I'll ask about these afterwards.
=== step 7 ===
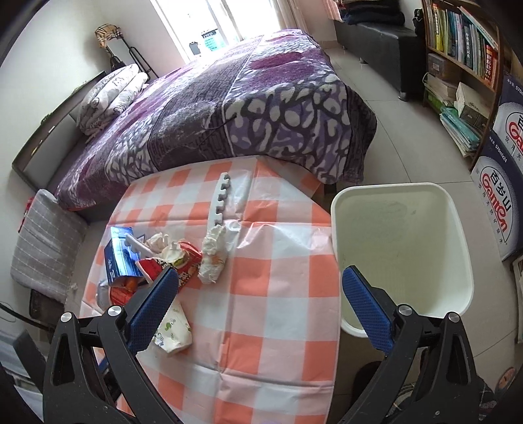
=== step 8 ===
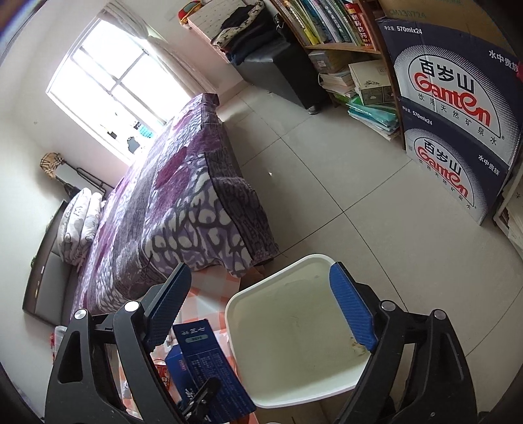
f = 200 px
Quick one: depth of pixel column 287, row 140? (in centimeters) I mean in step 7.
It's about 41.1 cm away.
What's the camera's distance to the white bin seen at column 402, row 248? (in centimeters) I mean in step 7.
39.3 cm.
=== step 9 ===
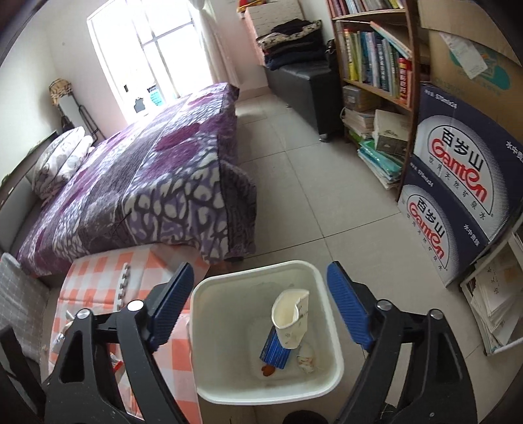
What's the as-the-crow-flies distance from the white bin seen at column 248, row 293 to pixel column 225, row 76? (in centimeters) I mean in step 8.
Straight line: 224.5 cm.
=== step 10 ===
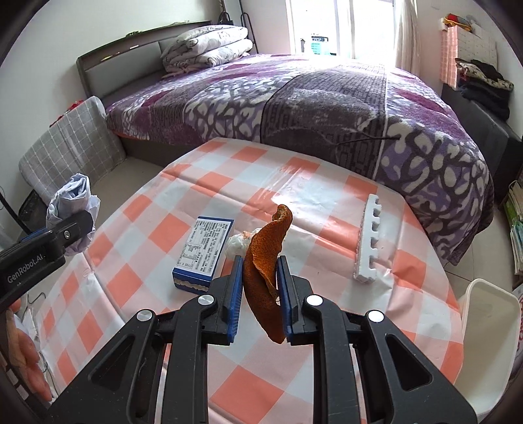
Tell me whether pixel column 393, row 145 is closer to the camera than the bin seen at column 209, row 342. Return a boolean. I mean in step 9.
false
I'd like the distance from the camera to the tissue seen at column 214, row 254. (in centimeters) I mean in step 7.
Roughly 28.2 cm.
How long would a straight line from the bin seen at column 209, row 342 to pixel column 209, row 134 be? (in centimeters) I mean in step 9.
About 54.7 cm, straight-line.
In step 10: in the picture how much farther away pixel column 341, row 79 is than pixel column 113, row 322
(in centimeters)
Pixel column 341, row 79 is 28.4 cm farther back.
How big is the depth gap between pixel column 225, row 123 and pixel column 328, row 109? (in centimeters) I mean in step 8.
It's 70.1 cm deeper.
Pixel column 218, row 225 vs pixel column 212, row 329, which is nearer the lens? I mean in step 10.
Going with pixel column 212, row 329.
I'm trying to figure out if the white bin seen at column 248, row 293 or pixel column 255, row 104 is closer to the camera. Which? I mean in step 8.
Should be the white bin seen at column 248, row 293.
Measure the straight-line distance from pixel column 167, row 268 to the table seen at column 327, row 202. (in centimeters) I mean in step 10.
I'd say 24.4 cm.
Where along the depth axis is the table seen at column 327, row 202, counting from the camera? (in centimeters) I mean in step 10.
Roughly 28.5 cm from the viewpoint.
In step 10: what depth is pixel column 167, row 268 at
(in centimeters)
About 24.6 cm from the camera.
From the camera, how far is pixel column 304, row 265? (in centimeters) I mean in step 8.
31.9 cm or so.
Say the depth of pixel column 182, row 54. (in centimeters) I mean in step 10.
Approximately 111.0 cm.
